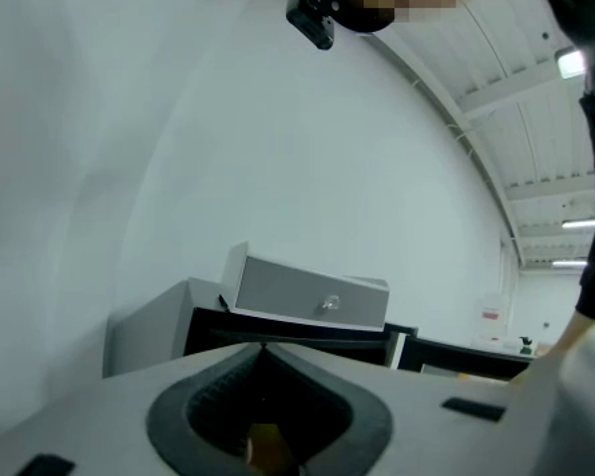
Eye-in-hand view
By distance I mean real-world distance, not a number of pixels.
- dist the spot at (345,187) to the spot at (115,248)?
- 778 millimetres
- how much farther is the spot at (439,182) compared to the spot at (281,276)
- 1009 millimetres
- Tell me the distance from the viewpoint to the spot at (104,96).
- 280 millimetres
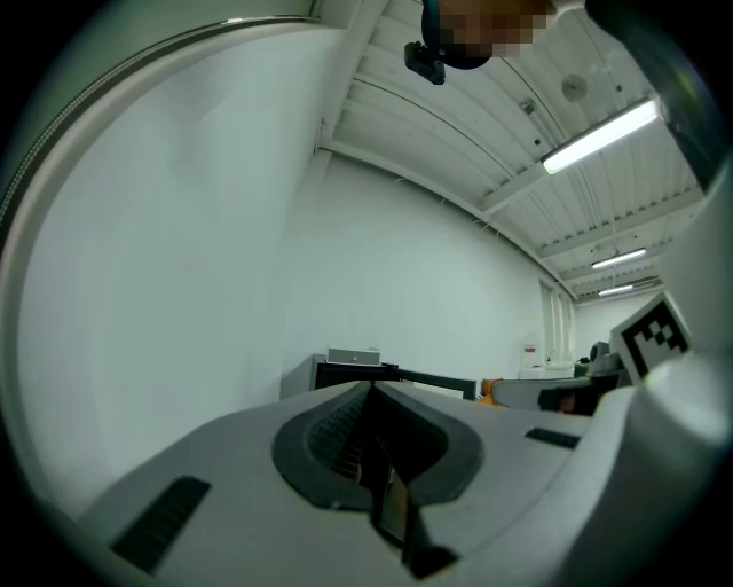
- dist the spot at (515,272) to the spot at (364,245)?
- 2383 millimetres
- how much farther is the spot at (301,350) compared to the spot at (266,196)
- 409 millimetres
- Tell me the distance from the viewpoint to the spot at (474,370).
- 1453 millimetres
